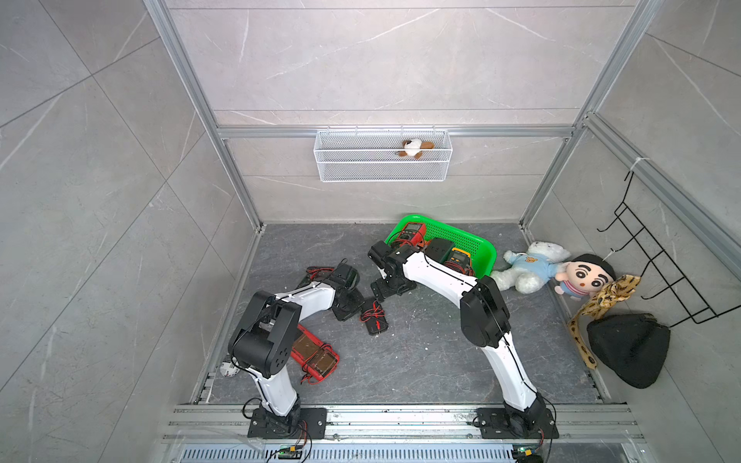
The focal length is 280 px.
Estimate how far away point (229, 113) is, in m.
0.901
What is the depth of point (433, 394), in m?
0.800
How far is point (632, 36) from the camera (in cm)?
73.0
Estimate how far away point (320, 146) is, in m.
0.935
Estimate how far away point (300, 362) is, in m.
0.825
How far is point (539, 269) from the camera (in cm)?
96.7
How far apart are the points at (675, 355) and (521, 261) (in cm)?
45.7
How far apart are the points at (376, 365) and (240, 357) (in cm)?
46.0
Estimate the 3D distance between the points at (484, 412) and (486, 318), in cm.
36.3
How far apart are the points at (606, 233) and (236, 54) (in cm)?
117.2
